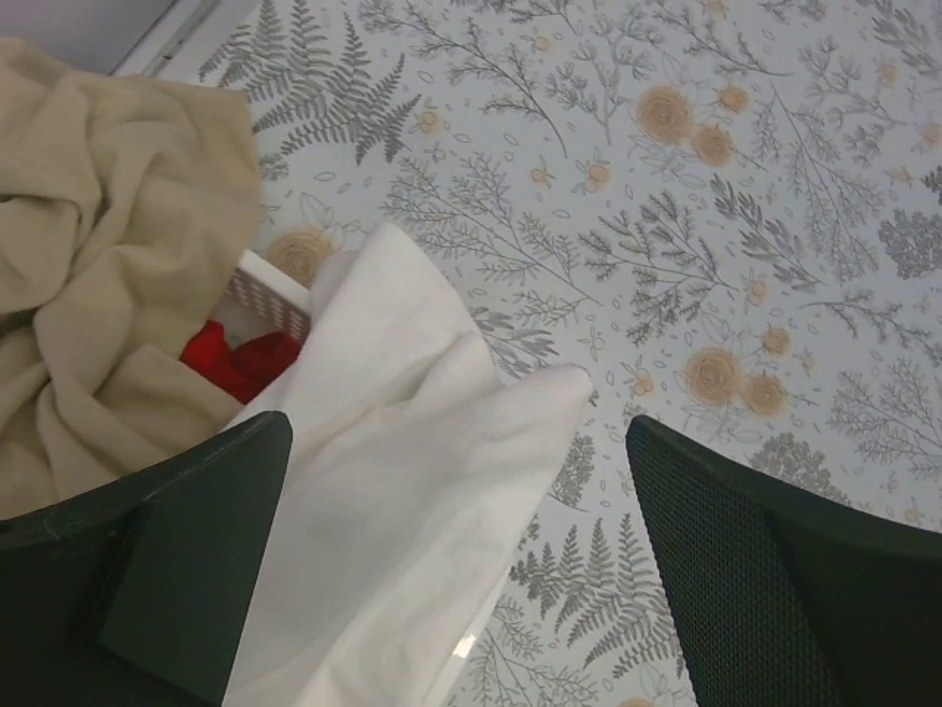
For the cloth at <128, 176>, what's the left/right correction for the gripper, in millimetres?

139mm to the left.

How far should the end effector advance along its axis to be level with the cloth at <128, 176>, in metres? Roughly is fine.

Roughly 0.13m.

